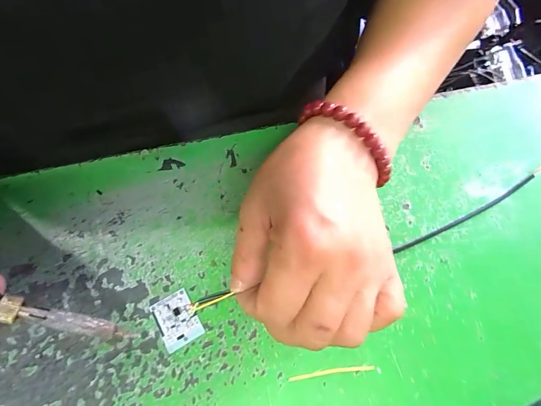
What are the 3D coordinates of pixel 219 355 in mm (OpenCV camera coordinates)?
(-32, 95, 210)

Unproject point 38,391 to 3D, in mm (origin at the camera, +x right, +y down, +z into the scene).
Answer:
(-138, 112, 200)

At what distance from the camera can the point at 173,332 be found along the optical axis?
0.697ft

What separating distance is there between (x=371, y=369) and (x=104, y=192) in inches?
8.54

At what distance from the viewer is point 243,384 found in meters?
0.205

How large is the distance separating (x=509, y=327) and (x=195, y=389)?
0.680 feet

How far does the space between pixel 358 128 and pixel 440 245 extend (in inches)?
4.62

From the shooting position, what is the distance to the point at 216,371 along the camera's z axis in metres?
0.207

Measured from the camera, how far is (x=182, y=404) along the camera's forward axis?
7.87 inches

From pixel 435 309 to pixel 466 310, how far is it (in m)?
0.021

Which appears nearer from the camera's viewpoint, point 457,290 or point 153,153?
point 457,290

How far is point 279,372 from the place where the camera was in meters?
0.208

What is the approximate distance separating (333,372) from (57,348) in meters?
0.172

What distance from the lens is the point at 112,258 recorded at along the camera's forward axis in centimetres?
22.8

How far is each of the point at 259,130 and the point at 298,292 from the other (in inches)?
6.08

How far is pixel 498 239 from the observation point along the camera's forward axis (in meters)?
0.245

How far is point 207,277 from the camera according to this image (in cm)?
22.6

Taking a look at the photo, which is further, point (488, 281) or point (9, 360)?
point (488, 281)

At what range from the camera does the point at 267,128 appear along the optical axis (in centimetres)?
27.1

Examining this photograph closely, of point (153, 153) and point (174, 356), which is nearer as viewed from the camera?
point (174, 356)

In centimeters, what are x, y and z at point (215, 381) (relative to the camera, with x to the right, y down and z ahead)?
(-3.4, 10.9, 20.5)
